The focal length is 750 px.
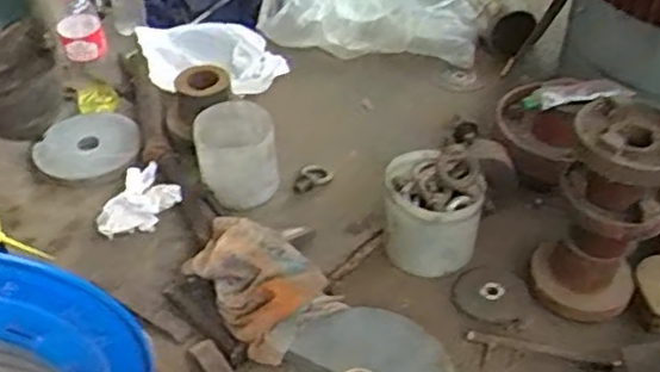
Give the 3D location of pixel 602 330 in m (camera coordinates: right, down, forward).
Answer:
(0.299, 0.159, 0.810)

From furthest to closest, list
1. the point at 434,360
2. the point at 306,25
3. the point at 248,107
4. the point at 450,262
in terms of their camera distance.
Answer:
the point at 306,25 > the point at 248,107 > the point at 450,262 > the point at 434,360

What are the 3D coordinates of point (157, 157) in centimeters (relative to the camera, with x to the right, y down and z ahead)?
(-23.2, -3.8, 101.1)

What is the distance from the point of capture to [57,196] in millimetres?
976

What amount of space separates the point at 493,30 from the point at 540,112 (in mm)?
328

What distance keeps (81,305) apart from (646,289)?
2.036ft

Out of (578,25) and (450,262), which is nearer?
(450,262)

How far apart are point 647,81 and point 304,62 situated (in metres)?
0.512

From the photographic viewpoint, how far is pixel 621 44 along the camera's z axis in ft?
3.352

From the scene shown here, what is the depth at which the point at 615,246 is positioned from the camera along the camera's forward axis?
74.9cm

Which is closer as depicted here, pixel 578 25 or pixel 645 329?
pixel 645 329

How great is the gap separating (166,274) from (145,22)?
0.542 meters

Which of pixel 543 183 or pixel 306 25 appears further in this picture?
pixel 306 25

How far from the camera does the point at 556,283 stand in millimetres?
818

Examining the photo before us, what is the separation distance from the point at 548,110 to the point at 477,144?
0.099 metres

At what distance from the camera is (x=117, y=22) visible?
126.5 cm

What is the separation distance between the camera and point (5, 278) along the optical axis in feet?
1.517

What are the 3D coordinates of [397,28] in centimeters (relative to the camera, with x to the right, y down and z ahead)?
(11.2, -26.3, 124.5)

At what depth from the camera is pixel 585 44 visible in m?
1.084

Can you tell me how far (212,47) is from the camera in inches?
46.69

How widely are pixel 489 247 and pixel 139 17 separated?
0.705 meters

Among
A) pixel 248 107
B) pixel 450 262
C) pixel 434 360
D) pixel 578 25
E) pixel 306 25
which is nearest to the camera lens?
pixel 434 360

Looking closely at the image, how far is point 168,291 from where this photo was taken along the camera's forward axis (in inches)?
33.62
